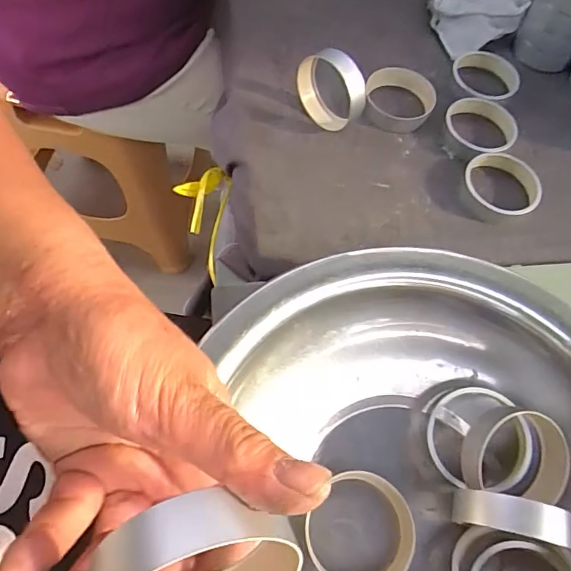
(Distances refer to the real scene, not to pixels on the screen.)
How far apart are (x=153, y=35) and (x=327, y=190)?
34.2cm

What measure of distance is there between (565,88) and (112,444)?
51.3 cm

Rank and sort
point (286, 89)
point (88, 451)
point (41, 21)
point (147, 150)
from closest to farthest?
point (88, 451), point (286, 89), point (41, 21), point (147, 150)

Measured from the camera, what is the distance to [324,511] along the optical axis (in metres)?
0.300

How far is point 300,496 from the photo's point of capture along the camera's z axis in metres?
0.139

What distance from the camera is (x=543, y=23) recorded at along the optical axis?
0.446 metres

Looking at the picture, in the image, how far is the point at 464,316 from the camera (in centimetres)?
30.2

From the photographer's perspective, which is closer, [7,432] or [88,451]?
[88,451]

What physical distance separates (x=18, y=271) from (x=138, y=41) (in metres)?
0.481

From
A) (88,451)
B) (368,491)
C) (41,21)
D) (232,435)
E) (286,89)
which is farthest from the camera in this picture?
(41,21)

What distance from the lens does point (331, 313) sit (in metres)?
0.305

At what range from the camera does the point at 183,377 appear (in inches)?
6.51

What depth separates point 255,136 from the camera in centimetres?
42.2

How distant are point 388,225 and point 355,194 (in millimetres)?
40

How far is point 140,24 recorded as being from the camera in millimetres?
558

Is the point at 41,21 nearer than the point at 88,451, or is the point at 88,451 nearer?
the point at 88,451

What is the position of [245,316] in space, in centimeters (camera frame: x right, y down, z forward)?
(-2.4, 1.9, 28.7)

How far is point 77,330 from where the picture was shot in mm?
167

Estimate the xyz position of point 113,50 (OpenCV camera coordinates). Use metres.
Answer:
(-0.206, -0.282, 0.566)

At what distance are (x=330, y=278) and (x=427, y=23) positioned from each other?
0.343 m

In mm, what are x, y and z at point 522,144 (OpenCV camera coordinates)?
(210, -126, 418)

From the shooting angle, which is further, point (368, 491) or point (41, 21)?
point (41, 21)
